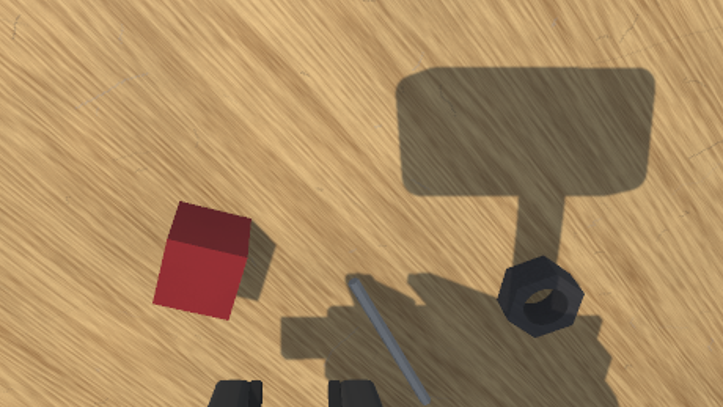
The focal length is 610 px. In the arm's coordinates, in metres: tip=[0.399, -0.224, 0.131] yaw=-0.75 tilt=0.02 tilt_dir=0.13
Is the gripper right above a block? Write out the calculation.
Block: at (203, 261)
Spot straight below the gripper: (290, 173)
Offset right in the picture: about -0.030 m
Offset up in the picture: about -0.019 m
Picture right, in the arm's axes = (cos(yaw), sin(yaw)) = (cos(-0.75), sin(-0.75)) = (0.732, -0.682)
Picture up, in the arm's axes = (-sin(yaw), cos(yaw)) = (0.682, 0.732)
Move = offset right * picture right + offset up * picture up = -0.030 * (0.732, -0.682) + (-0.019) * (0.682, 0.732) = (-0.035, 0.007) m
Target = tip + move = (0.399, -0.224) + (-0.035, 0.007) = (0.364, -0.217) m
Length of the move = sqrt((-0.035)^2 + 0.007^2) = 0.036 m
Lined up (within 0.02 m)? 0.036 >= 0.02, so no
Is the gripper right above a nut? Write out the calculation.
Nut: at (547, 308)
Spot straight below the gripper: (290, 173)
Offset right in the picture: about 0.101 m
Offset up in the picture: about -0.057 m
Picture right, in the arm's axes = (cos(yaw), sin(yaw)) = (cos(-0.75), sin(-0.75)) = (0.732, -0.682)
Picture up, in the arm's axes = (-sin(yaw), cos(yaw)) = (0.682, 0.732)
Move = offset right * picture right + offset up * picture up = 0.101 * (0.732, -0.682) + (-0.057) * (0.682, 0.732) = (0.035, -0.111) m
Target = tip + move = (0.399, -0.224) + (0.035, -0.111) = (0.434, -0.335) m
Length of the move = sqrt(0.035^2 + (-0.111)^2) = 0.116 m
Lined up (within 0.02 m)? 0.116 >= 0.02, so no
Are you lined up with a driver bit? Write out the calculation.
Driver bit: at (389, 340)
Spot straight below the gripper: (290, 173)
Offset right in the picture: about 0.039 m
Offset up in the picture: about -0.073 m
Picture right, in the arm's axes = (cos(yaw), sin(yaw)) = (cos(-0.75), sin(-0.75)) = (0.732, -0.682)
Picture up, in the arm's axes = (-sin(yaw), cos(yaw)) = (0.682, 0.732)
Move = offset right * picture right + offset up * picture up = 0.039 * (0.732, -0.682) + (-0.073) * (0.682, 0.732) = (-0.021, -0.080) m
Target = tip + move = (0.399, -0.224) + (-0.021, -0.080) = (0.378, -0.304) m
Length of the move = sqrt((-0.021)^2 + (-0.080)^2) = 0.083 m
Lined up (within 0.02 m)? 0.083 >= 0.02, so no
